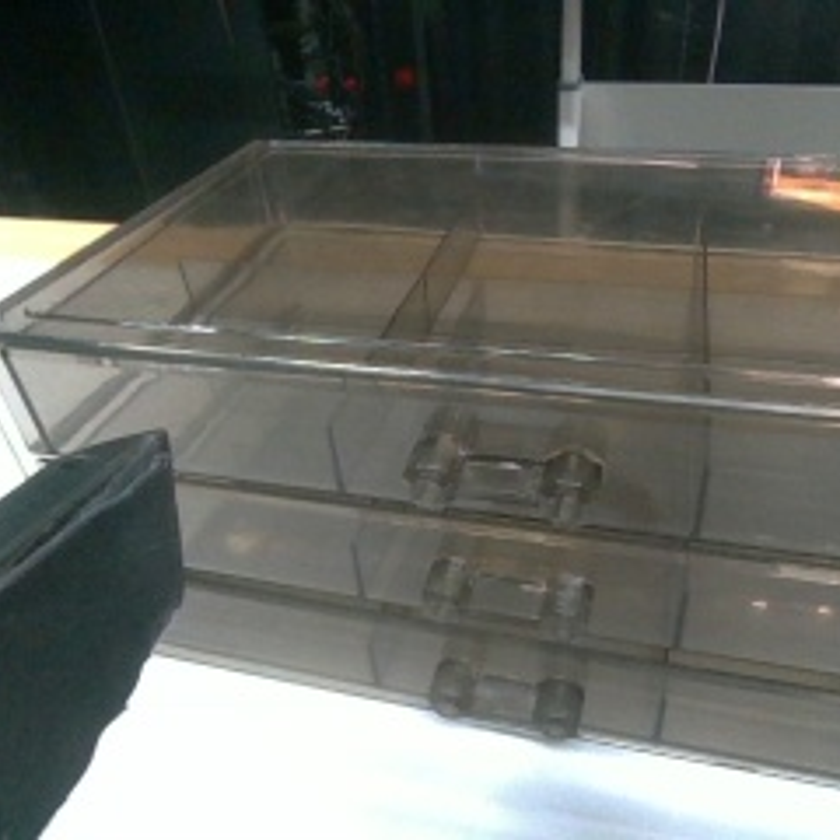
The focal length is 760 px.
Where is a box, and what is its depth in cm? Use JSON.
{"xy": [568, 393], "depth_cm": 13.1}
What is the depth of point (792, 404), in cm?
12.2
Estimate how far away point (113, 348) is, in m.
0.150
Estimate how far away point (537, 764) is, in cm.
18.4
